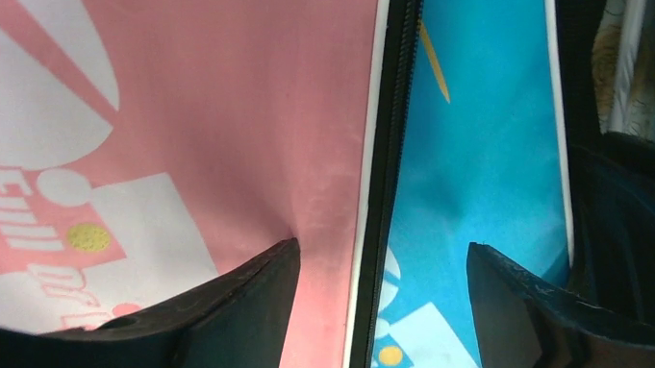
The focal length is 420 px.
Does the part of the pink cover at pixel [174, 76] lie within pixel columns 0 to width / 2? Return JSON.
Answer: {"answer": "yes"}
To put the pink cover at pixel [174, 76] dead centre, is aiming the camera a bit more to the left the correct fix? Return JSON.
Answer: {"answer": "yes"}
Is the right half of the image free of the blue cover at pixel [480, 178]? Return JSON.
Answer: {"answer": "no"}
